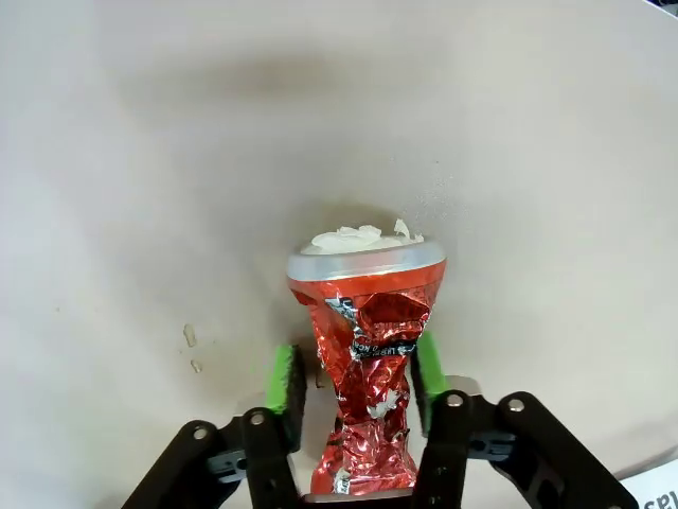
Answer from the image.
### Depth of point (x=487, y=442) from the viewer in m? Number only.
0.096

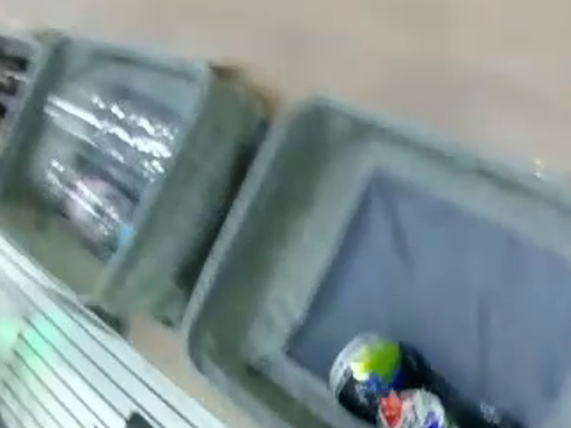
### Depth of point (x=23, y=420) from the viewer in m? Number only.
0.918

